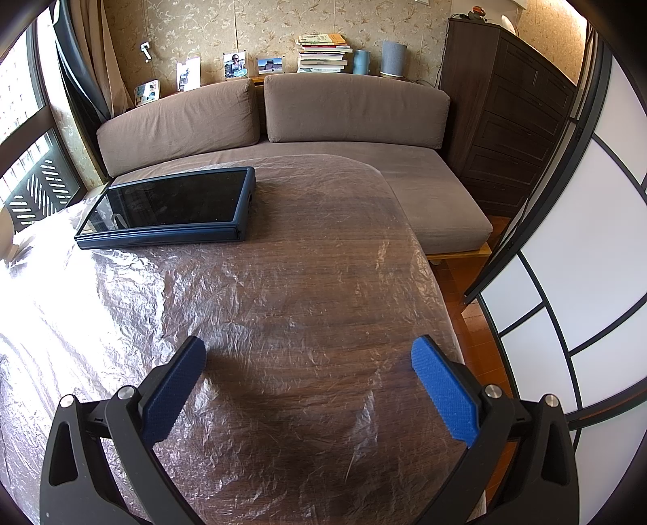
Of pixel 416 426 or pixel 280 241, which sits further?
pixel 280 241

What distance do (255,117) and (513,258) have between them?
1246mm

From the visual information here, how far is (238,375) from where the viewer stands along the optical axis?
0.341 feet

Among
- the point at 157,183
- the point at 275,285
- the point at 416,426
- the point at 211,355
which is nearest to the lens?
the point at 416,426

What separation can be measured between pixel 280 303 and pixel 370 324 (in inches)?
1.84

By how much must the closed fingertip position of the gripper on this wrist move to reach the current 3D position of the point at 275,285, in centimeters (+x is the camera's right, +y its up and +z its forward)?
(-2.0, 2.9, 0.3)

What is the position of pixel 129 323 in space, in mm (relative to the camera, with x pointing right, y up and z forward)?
(-107, -31, 116)

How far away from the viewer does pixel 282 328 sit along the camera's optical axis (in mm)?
118

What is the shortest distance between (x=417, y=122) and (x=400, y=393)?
1307 mm

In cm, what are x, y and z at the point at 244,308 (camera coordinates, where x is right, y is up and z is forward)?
(-3.4, -1.9, 12.4)

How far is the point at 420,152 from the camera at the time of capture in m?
1.08

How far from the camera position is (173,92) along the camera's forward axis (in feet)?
3.11

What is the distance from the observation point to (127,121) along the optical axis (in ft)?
2.73

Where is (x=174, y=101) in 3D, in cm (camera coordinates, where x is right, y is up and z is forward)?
(-63.7, 79.9, 83.1)

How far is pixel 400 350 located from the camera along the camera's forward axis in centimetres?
11.0

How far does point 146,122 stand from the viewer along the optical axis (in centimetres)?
86.9

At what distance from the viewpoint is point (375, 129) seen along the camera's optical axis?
40.84 inches

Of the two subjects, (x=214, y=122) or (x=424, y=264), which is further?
(x=214, y=122)

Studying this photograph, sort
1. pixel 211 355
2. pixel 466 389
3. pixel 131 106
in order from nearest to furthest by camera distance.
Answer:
pixel 466 389 < pixel 211 355 < pixel 131 106

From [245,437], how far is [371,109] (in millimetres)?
1242

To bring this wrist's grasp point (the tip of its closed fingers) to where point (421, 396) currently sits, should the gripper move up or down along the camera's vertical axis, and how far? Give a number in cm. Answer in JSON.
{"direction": "down", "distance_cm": 2.1}

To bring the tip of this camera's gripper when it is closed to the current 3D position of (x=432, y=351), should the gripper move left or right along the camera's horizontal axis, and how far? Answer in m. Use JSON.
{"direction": "right", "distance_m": 0.048}

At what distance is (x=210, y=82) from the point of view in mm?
977

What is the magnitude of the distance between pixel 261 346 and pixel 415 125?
1.31 metres

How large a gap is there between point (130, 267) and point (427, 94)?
132.6cm

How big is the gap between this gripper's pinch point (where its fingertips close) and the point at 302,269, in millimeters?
39

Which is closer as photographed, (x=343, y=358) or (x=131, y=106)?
(x=343, y=358)
